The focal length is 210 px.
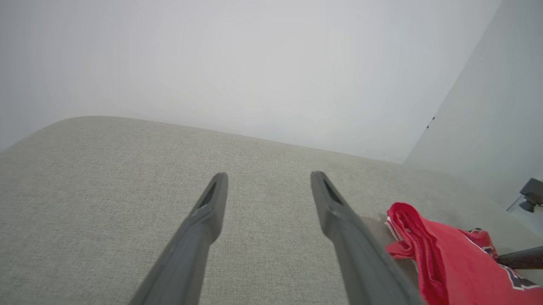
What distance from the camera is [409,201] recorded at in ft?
1.278

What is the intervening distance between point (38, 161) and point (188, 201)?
0.232 metres

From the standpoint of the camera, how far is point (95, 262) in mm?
186

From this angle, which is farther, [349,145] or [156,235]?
[349,145]

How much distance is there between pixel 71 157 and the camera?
0.301 meters

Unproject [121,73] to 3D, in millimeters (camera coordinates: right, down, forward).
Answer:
(-406, -192, 554)

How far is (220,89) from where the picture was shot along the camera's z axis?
0.607m

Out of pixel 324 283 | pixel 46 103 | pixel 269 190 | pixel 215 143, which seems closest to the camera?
pixel 324 283

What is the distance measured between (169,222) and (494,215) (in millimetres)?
638

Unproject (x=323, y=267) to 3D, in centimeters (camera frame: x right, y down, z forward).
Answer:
(5.8, 14.0, 23.5)

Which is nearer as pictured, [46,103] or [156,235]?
[156,235]

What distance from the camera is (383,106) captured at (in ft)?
2.300

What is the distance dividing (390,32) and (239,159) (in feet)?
1.837

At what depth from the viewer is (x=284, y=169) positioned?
1.268 feet

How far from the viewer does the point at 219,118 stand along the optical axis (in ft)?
2.137

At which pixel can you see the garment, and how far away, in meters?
(449, 262), 0.215 meters

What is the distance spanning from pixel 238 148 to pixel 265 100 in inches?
10.49

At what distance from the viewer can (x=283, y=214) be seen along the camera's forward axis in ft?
0.937
